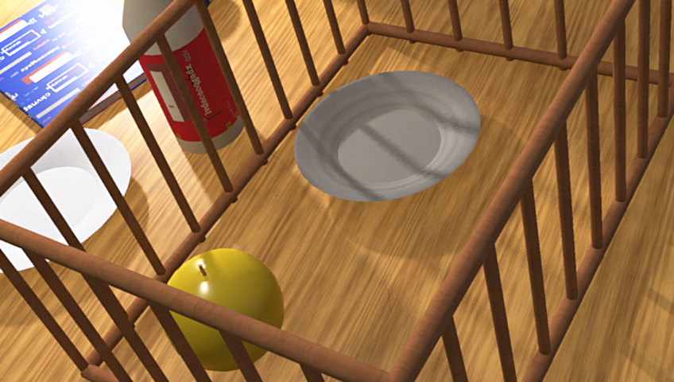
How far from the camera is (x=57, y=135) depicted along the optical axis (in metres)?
0.573

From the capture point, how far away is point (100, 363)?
2.158 feet

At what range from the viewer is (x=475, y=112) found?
731 mm

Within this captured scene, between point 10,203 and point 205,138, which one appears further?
point 10,203

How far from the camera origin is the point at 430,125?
2.481ft

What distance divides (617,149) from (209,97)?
1.116 ft

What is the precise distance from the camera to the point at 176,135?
80.4 cm

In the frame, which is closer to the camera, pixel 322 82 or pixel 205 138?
pixel 205 138

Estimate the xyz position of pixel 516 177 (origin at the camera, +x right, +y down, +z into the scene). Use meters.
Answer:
(0.089, -0.007, 0.451)

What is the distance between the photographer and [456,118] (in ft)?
2.437

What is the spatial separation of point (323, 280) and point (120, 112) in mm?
318

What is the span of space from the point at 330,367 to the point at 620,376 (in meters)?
0.246

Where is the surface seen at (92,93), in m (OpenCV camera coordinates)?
(-0.159, -0.063, 0.590)

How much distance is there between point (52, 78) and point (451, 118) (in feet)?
1.405

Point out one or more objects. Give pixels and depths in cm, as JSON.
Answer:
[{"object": "plate", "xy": [387, 136], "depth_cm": 75.9}]

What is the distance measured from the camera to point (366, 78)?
794 mm

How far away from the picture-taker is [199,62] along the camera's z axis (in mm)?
743

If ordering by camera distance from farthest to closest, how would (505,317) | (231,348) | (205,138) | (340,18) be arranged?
(340,18), (205,138), (505,317), (231,348)
